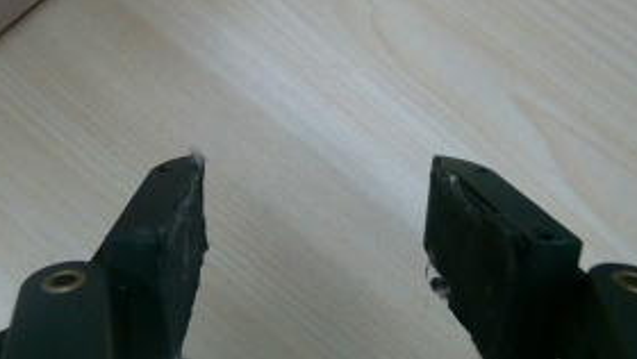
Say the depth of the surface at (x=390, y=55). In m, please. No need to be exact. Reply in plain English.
The surface at (x=390, y=55) appears at a camera distance of 0.19 m.
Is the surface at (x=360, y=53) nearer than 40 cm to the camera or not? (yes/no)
yes
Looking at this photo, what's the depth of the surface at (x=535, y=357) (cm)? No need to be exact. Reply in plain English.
The depth of the surface at (x=535, y=357) is 8 cm.
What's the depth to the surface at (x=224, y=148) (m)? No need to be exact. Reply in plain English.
Looking through the camera, the surface at (x=224, y=148) is about 0.17 m away.
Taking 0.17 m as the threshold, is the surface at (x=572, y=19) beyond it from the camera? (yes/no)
yes
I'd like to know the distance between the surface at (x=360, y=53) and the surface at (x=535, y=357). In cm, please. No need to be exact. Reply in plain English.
The real-world distance between the surface at (x=360, y=53) and the surface at (x=535, y=357) is approximately 13 cm.
